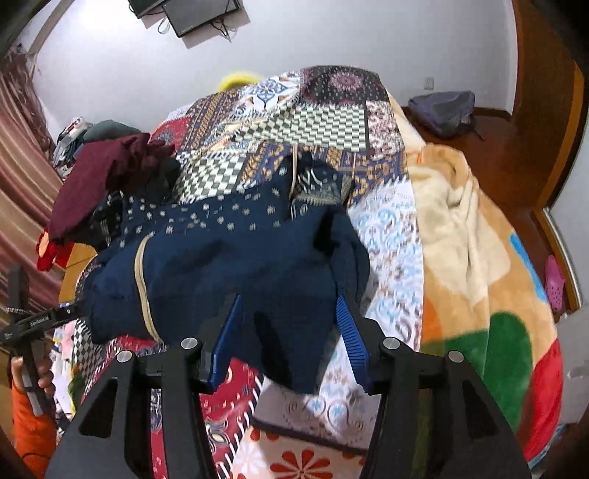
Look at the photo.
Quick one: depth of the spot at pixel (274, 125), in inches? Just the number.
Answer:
18.2
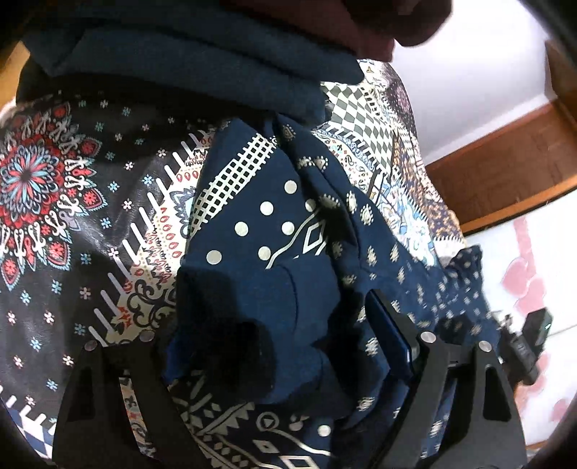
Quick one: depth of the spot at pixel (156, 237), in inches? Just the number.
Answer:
4.0
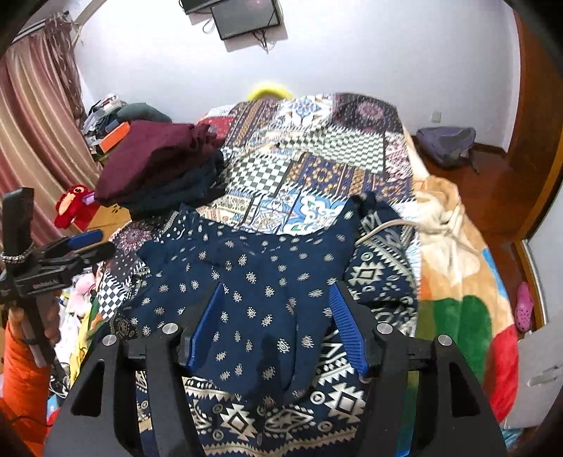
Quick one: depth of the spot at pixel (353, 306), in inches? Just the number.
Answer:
3.5
